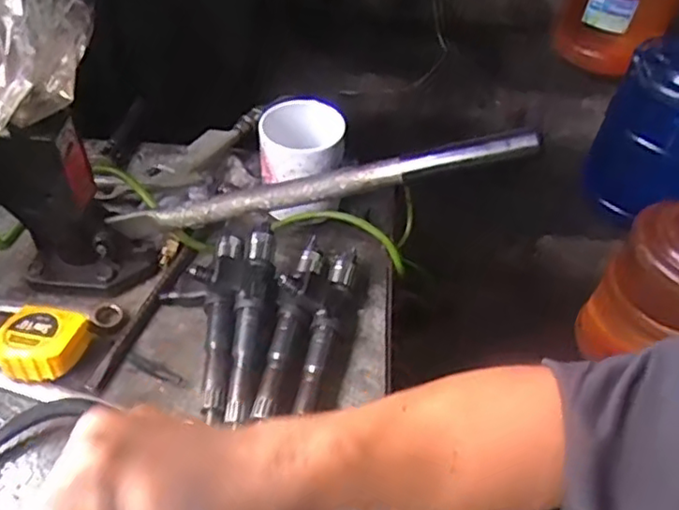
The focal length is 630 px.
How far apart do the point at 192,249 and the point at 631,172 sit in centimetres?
114.3

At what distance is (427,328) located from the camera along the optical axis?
1.46m

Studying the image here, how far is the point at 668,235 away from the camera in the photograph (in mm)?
1137

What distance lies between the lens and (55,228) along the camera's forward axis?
55.5 centimetres

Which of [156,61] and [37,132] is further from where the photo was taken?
[156,61]

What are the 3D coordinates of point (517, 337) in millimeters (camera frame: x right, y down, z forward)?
(419, 195, 1494)

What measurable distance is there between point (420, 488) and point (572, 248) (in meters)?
1.23

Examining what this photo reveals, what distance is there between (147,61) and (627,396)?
4.677ft

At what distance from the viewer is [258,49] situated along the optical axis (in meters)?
1.46

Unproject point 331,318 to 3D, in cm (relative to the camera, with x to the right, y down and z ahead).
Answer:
(-0.7, 5.3, 53.0)

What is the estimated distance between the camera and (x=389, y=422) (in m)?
0.30

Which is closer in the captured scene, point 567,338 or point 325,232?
point 325,232

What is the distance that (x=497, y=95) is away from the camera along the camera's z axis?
4.994 ft

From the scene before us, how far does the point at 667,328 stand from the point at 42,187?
112.6cm

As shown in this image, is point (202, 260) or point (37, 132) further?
point (202, 260)

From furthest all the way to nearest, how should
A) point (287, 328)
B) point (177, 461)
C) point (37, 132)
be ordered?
point (287, 328) → point (37, 132) → point (177, 461)

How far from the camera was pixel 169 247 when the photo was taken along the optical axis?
23.11 inches

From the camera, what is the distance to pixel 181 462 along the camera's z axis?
9.72 inches

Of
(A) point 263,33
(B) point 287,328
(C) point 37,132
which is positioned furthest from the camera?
(A) point 263,33

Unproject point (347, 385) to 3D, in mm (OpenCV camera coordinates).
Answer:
(7, 108, 519)

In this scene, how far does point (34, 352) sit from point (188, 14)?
3.668 feet

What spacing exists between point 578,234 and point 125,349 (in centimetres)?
113.7

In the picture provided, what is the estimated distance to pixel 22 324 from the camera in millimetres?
503
